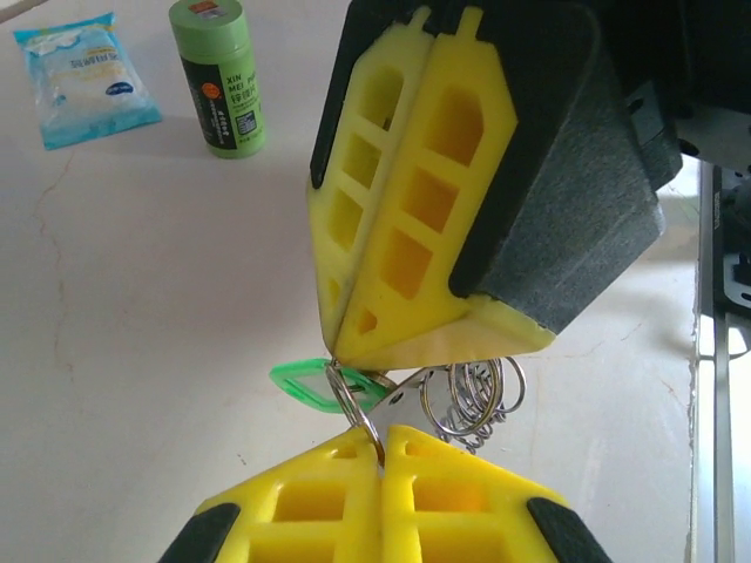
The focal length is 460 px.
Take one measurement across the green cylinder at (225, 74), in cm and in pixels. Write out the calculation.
True span ≈ 4.9 cm
Opposite edges: (189, 84), (255, 67)
Apparent span = √((255 − 189)² + (84 − 67)²) = 68 px
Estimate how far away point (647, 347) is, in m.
0.299
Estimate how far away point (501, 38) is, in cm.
6.0
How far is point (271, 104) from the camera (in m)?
0.426
